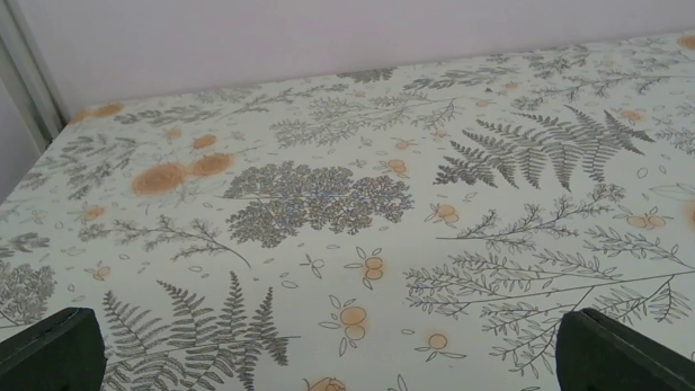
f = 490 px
Within 4 centimetres, is the end effector aimed at the floral table cover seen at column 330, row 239?
No.
Distance the end effector must still advance to come level with the floral table cover?
17 centimetres.
